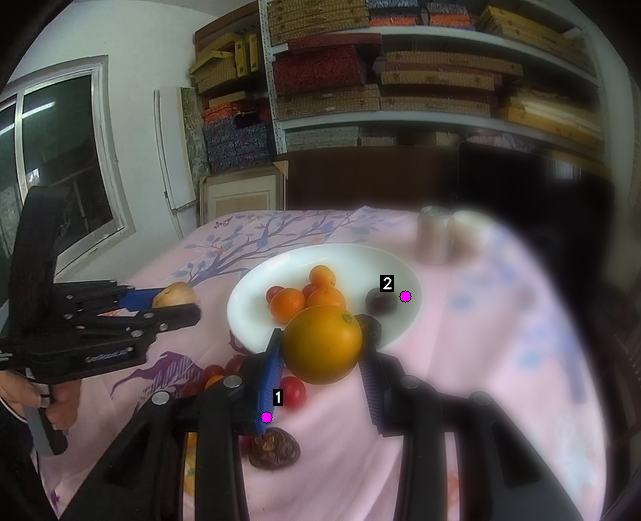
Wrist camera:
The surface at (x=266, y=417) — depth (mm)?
68 mm

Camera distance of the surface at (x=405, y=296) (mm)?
309 mm

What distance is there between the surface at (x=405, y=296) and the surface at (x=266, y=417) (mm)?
273 mm

